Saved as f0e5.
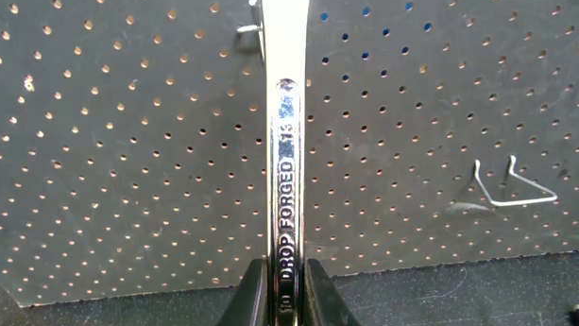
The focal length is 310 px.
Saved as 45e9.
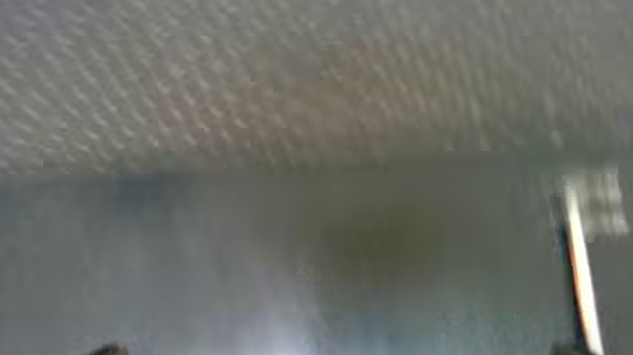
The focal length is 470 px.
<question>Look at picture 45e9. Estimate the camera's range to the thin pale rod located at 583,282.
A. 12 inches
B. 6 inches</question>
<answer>A.</answer>
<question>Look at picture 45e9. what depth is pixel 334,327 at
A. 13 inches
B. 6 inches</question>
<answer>A.</answer>
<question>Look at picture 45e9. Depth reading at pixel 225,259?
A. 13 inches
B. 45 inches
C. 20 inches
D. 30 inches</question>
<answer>A.</answer>
